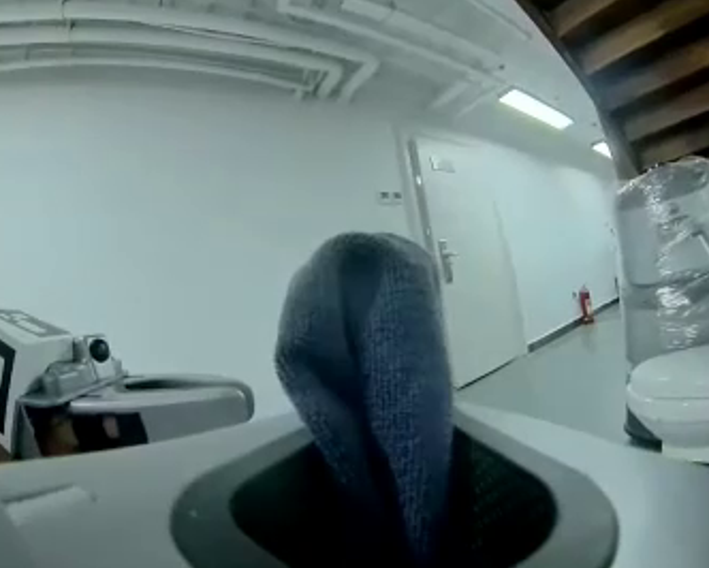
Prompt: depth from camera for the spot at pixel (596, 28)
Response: Around 0.99 m.

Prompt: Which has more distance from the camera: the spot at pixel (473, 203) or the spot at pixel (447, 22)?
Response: The spot at pixel (473, 203) is farther.

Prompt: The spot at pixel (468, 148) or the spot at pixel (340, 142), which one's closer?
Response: It's the spot at pixel (340, 142).

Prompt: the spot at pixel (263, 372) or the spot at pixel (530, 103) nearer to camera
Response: It looks like the spot at pixel (263, 372) is nearer.

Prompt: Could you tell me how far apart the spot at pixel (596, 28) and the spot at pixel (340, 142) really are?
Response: Estimated: 1.69 m.

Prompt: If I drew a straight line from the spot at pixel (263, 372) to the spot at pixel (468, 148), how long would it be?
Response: Close to 2.45 m.

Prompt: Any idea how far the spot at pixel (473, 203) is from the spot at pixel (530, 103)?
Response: It comes to 1.05 m.

